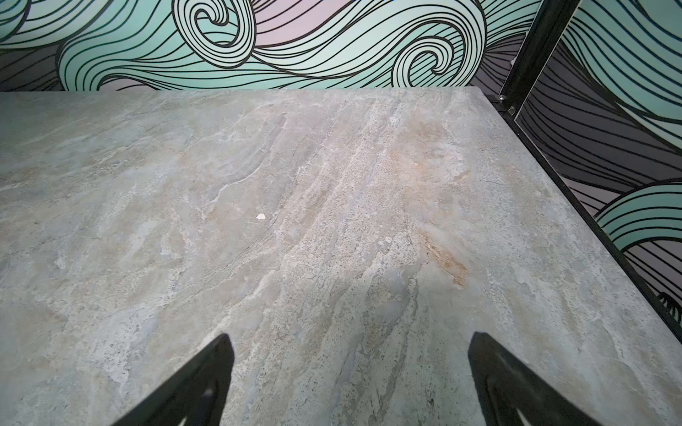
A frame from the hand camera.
Between pixel (505, 203) and pixel (331, 337), the greater distance from the camera belongs to pixel (505, 203).
Depth comparison of pixel (402, 167) and pixel (558, 407): the farther is pixel (402, 167).
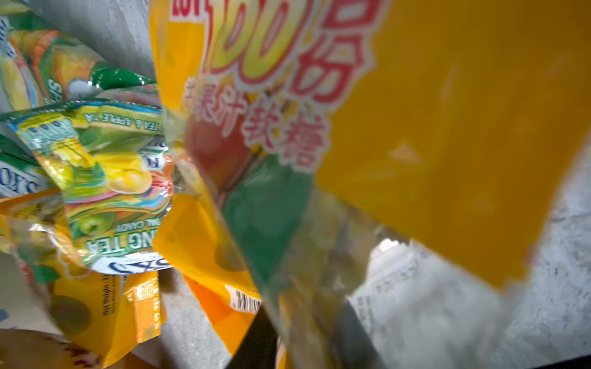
Between pixel (210, 326) and pixel (446, 286), the greater distance from the camera belongs to pixel (210, 326).
Depth comparison of pixel (119, 356) and pixel (540, 331): the farther is pixel (119, 356).
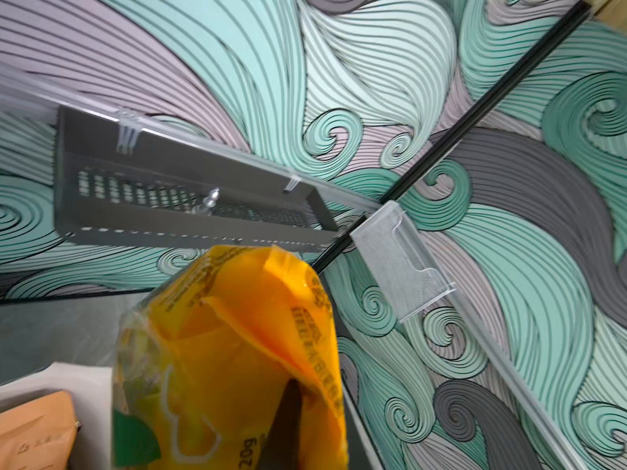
Between pixel (350, 406) and pixel (131, 291), the greater distance from the camera belongs to pixel (350, 406).
